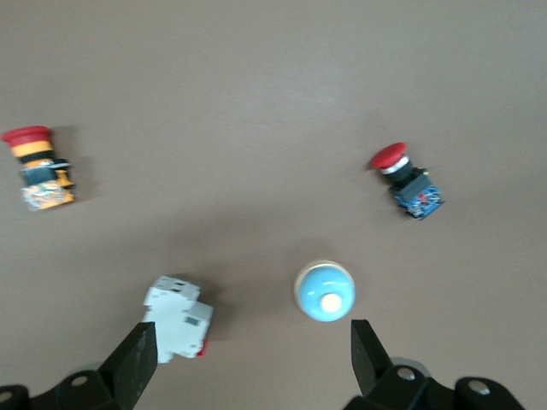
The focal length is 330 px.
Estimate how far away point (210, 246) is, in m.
0.359
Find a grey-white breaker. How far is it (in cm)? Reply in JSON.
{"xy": [178, 318], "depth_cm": 33.2}
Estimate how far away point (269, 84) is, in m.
0.338
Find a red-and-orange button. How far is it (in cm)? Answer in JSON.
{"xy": [39, 176], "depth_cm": 31.1}
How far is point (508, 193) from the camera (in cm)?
37.0
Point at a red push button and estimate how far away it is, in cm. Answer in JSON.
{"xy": [405, 179], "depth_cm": 33.6}
